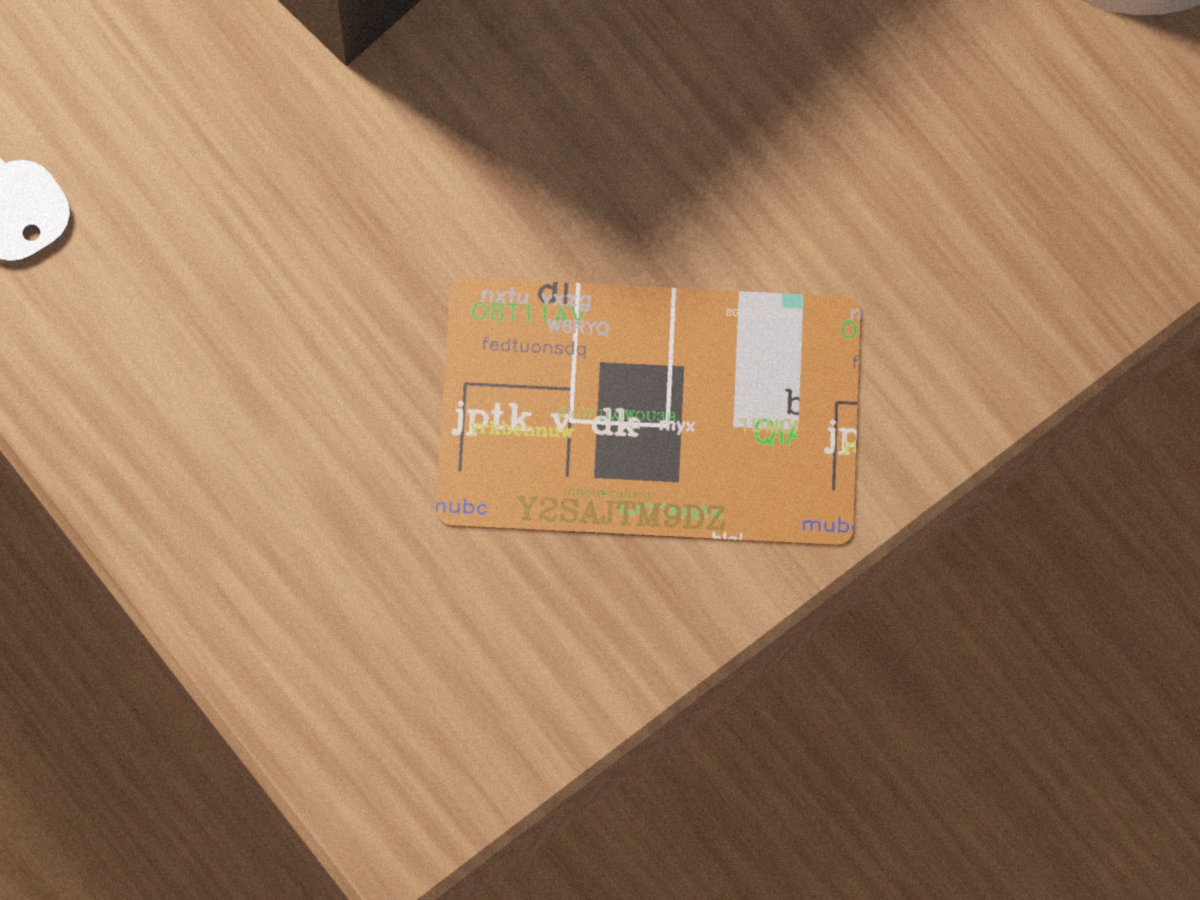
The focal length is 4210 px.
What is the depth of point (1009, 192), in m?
0.889
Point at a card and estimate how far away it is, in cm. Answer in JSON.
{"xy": [649, 411], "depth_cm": 87.3}
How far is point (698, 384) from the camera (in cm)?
87.5
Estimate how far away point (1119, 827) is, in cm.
158.5
